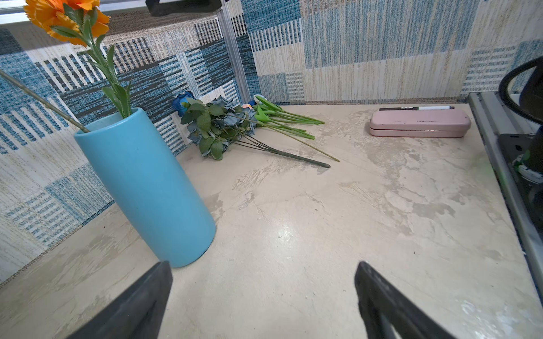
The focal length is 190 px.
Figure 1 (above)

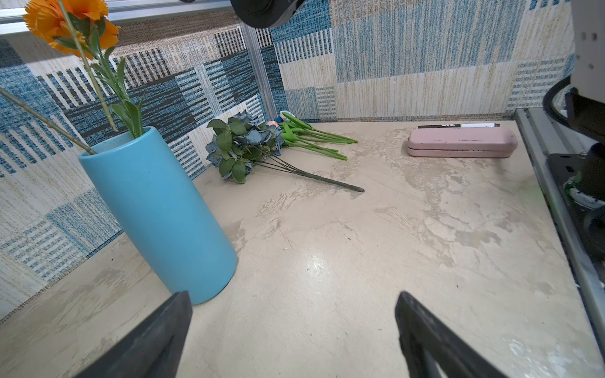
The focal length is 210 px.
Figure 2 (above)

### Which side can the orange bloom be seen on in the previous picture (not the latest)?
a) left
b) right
a

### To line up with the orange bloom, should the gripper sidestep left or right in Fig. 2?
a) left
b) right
a

